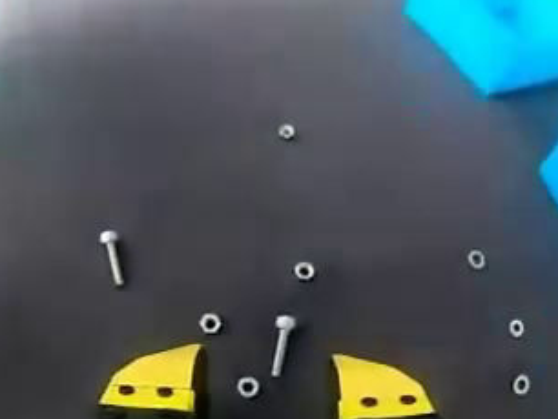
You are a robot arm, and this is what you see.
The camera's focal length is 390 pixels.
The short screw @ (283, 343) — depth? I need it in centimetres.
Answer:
Depth: 14.9 centimetres.
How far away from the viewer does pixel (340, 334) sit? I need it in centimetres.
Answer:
I'd say 15.5 centimetres.
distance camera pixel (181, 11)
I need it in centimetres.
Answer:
Close to 25.5 centimetres.
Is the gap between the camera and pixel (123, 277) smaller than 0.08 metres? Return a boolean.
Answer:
False
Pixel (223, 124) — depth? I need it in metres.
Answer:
Depth: 0.203 metres.
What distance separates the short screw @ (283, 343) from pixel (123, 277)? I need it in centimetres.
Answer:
approx 7.4 centimetres
